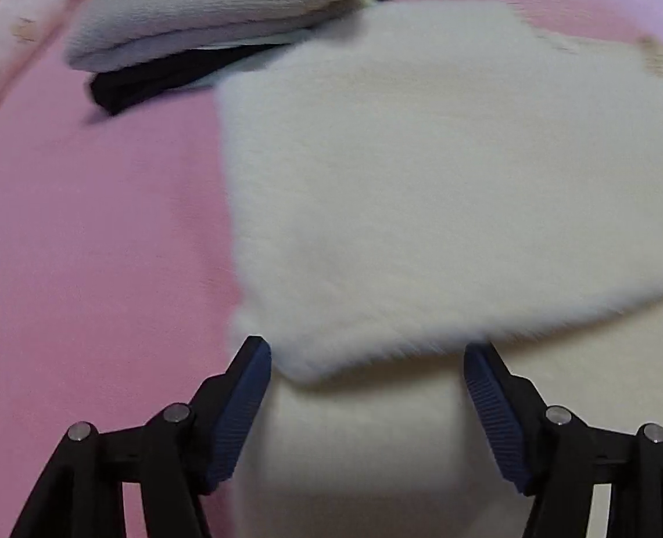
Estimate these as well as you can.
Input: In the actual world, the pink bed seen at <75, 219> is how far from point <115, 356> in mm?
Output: 98 mm
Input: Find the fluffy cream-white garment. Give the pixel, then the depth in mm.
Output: <469, 184>, 132 mm
